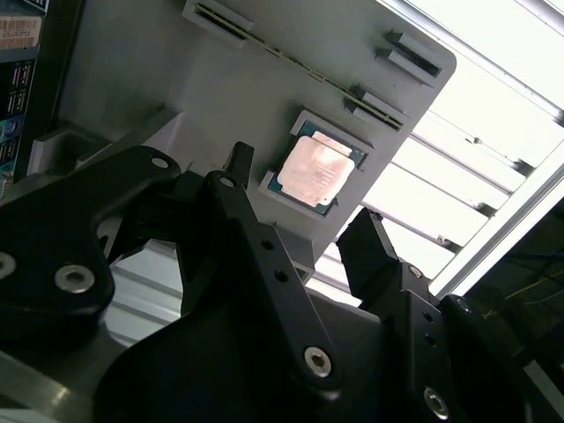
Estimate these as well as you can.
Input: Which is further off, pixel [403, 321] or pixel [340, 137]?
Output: Pixel [340, 137]
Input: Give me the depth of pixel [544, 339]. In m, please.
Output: 1.377 m
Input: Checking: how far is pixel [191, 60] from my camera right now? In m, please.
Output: 0.218 m
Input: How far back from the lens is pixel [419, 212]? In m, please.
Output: 0.276 m
